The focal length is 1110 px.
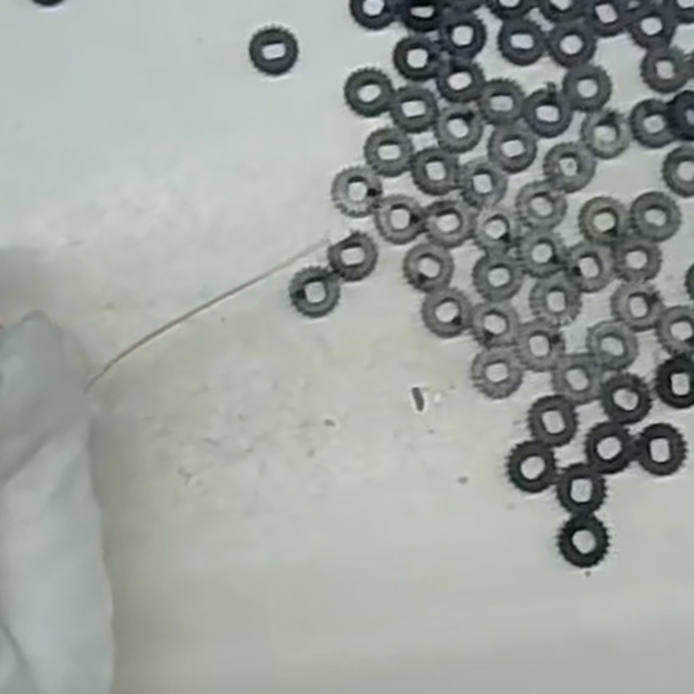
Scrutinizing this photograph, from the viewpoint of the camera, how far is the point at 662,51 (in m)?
0.239

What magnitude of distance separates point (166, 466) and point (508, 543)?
7.1 cm

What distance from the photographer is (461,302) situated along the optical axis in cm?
23.2

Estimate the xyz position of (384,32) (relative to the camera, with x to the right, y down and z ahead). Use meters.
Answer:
(0.008, -0.068, 0.237)

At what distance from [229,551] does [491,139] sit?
0.102m

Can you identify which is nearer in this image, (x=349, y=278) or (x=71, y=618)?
(x=71, y=618)

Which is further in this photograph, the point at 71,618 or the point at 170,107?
the point at 170,107

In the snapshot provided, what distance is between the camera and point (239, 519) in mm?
225

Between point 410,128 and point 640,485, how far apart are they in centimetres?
8.8

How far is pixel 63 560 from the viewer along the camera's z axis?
0.631 feet

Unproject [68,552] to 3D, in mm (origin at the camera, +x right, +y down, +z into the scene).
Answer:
(-49, 36, 193)

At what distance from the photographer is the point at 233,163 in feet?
0.768

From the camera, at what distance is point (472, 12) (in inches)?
9.36

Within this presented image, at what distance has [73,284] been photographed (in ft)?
0.751

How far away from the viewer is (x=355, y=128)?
0.235 m

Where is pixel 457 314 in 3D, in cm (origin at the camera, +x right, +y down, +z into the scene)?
(2.3, -0.7, 23.2)

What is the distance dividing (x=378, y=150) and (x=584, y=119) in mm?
45

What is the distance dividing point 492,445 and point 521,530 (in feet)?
0.059

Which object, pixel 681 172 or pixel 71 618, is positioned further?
pixel 681 172

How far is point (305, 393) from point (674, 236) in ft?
0.278

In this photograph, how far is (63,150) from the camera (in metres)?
0.233
